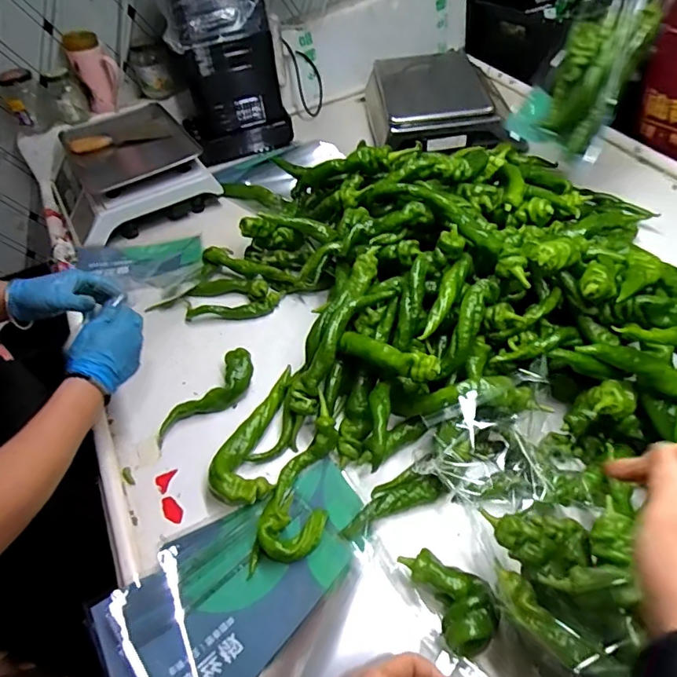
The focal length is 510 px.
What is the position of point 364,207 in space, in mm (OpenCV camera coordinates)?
(41, -210, 821)

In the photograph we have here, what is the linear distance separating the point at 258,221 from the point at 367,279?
0.991 ft

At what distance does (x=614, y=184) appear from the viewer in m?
1.026

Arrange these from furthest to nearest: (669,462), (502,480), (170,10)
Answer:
(170,10) > (502,480) > (669,462)

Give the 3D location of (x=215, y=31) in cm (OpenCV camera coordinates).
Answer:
(-24.7, -61.7, 102.8)

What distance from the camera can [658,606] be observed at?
0.918ft

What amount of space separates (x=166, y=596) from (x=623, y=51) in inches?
40.02

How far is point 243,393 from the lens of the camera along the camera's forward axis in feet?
2.468

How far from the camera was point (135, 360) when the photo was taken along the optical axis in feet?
2.110

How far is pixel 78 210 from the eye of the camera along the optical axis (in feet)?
3.465

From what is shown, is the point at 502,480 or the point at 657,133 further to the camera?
the point at 657,133

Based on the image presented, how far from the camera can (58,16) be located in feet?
3.585

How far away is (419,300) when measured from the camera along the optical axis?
668mm

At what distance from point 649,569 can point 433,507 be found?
359 millimetres

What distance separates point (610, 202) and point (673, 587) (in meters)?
0.806

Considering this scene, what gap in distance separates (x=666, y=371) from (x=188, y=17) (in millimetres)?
1036

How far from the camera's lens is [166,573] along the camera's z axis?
0.591 m

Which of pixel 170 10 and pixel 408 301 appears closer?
pixel 408 301

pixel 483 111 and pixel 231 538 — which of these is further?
pixel 483 111

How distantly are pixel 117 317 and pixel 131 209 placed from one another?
462 millimetres

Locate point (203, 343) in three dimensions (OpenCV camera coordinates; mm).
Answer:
(-223, 8, 843)

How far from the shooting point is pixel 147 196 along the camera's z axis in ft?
3.361

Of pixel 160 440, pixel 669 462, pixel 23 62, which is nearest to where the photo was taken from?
pixel 669 462
